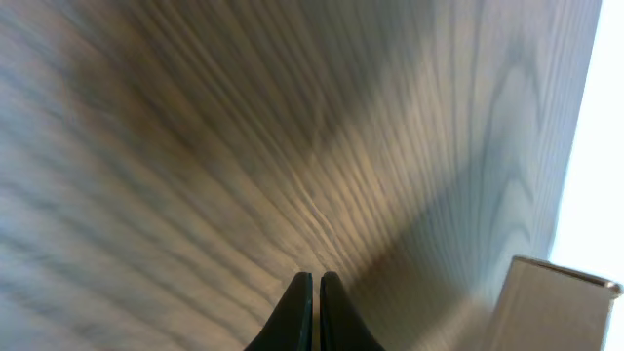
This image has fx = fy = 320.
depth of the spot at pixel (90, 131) 0.083 metres
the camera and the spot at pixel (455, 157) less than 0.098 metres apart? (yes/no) no
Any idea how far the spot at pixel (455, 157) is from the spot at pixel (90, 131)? 0.185 metres
